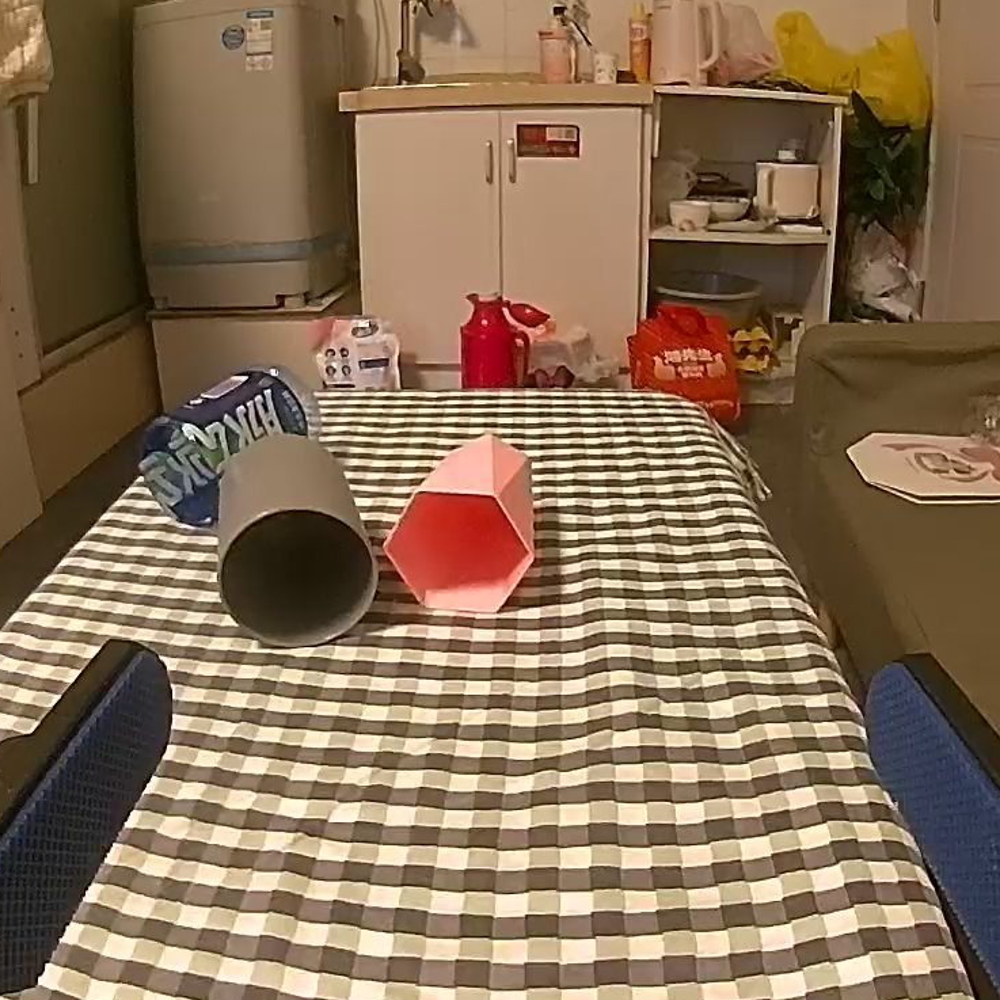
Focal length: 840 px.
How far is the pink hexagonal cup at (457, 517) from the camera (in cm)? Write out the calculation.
Actual size ≈ 6.4 cm
Endpoints: (418, 489), (528, 569)
Size in the image = √((528 − 418)² + (569 − 489)²) = 136 px
Depth = focal length × actual size / size in the image = 840 × 6.4 / 136 = 39.5 cm
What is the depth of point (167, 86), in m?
1.789
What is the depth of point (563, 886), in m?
0.234
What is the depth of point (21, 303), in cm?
149.5
